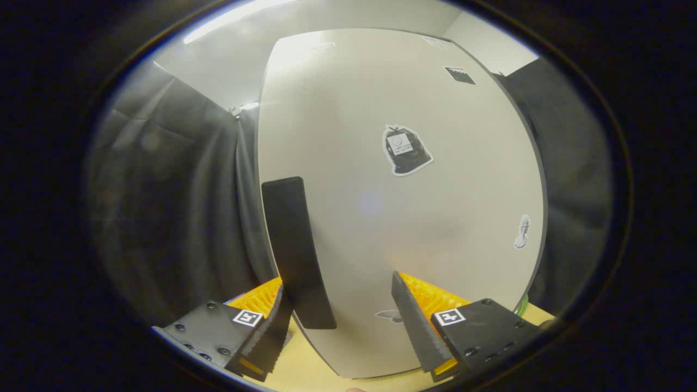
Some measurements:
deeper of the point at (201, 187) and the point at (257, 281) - The point at (257, 281)
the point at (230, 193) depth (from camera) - 27.4 inches
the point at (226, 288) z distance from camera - 19.5 inches
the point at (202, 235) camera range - 18.7 inches
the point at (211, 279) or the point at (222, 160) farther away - The point at (222, 160)
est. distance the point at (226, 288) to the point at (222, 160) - 26.1 inches
